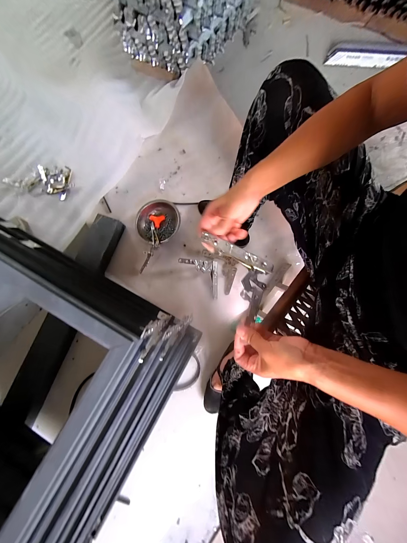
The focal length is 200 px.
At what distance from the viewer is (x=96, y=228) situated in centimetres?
79.9

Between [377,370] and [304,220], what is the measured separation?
0.947ft

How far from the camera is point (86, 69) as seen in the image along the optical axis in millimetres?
983

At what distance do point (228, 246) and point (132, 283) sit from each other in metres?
0.544

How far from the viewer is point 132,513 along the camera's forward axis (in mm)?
652

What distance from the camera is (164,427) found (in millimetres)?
694

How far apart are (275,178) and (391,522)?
107.0cm

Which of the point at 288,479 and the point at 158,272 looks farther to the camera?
the point at 158,272

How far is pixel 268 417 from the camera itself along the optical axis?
347 mm

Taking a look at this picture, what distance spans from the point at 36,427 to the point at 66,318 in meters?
0.682

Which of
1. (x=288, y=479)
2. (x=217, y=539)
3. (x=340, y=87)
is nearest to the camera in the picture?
(x=288, y=479)

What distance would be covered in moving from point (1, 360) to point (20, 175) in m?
0.781

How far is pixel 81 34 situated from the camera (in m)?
1.161

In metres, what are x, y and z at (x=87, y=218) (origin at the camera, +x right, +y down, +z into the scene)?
(-0.484, -0.224, 0.857)

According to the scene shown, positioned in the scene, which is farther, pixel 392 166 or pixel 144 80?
pixel 144 80

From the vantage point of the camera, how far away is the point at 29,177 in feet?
3.022

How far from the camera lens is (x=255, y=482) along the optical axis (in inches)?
11.21

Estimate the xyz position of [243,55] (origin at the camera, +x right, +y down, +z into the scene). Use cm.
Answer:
(20.0, -109.1, 103.3)

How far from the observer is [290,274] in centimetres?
74.3

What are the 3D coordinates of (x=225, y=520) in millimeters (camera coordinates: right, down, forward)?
(31, 351, 289)

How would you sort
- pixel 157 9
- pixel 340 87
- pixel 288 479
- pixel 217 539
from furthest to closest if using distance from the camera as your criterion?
pixel 340 87, pixel 157 9, pixel 217 539, pixel 288 479

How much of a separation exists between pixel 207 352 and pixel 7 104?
1.515 m

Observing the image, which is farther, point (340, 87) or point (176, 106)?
point (340, 87)
